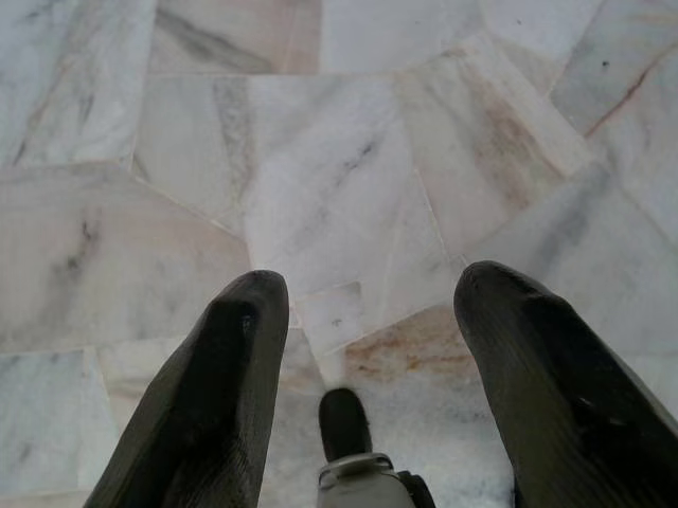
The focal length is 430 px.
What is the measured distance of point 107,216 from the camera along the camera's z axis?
2.414ft

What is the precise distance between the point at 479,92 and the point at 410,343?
1.570 ft

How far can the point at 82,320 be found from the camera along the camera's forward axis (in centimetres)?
70.1

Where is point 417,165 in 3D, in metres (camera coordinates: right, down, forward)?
(0.134, -0.158, 0.762)

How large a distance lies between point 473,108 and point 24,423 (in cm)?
91.2

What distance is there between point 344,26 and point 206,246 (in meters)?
0.49

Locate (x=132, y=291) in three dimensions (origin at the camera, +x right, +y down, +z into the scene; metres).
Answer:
(-0.343, 0.060, 0.710)

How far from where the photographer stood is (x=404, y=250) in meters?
0.73

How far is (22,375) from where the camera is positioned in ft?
2.24

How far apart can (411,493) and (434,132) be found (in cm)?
60.8

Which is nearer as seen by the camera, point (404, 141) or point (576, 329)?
point (576, 329)

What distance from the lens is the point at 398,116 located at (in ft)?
2.57

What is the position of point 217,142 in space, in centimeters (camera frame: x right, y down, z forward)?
(-22.0, -20.0, 76.6)

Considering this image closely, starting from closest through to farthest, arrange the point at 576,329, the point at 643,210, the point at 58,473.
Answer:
the point at 576,329 < the point at 58,473 < the point at 643,210

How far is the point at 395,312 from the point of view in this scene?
70.5 centimetres

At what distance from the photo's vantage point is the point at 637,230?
0.75m

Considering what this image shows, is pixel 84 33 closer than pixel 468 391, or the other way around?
pixel 468 391

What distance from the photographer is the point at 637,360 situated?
0.70 metres

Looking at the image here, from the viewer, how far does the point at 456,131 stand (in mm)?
779

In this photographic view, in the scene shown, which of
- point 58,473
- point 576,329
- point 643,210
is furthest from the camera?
point 643,210

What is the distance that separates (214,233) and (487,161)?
493 millimetres

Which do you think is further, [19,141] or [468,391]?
[19,141]

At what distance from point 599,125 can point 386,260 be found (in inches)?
18.83
